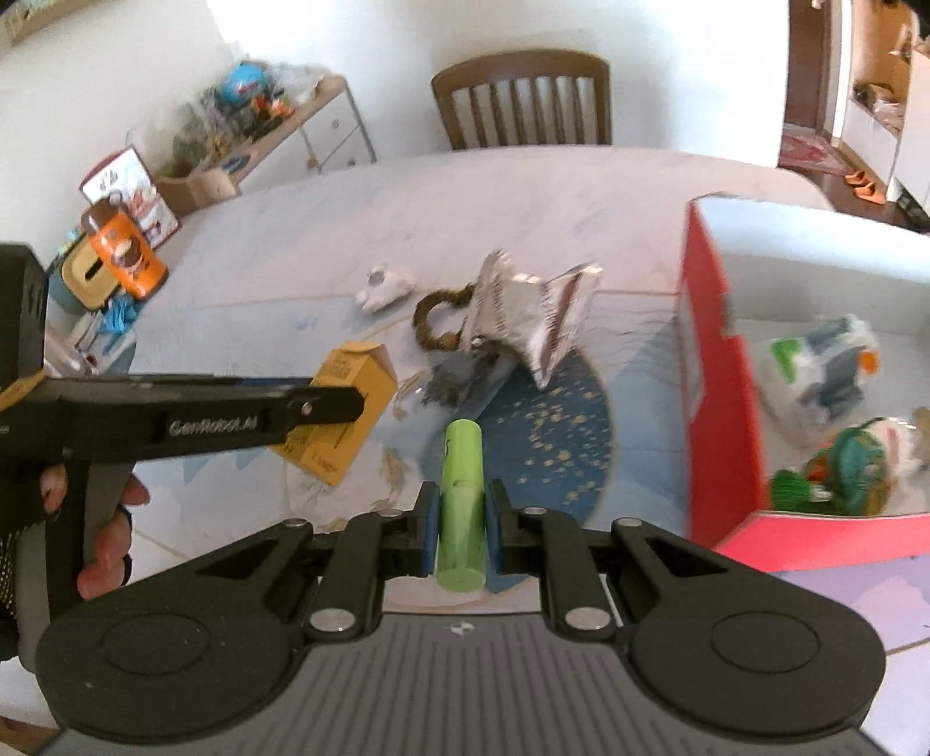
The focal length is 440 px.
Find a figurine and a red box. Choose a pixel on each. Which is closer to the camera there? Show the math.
Figurine: pixel (383, 285), depth ≈ 38.6 cm
Red box: pixel (721, 407), depth ≈ 19.2 cm
Compare the depths: 19.2 < 38.6
Closer: red box
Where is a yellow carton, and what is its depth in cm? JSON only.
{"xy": [338, 448], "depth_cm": 22.6}
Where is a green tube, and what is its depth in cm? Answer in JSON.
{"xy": [460, 506], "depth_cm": 12.1}
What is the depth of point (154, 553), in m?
0.30
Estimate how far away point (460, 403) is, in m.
0.30
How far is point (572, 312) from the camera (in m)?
0.29
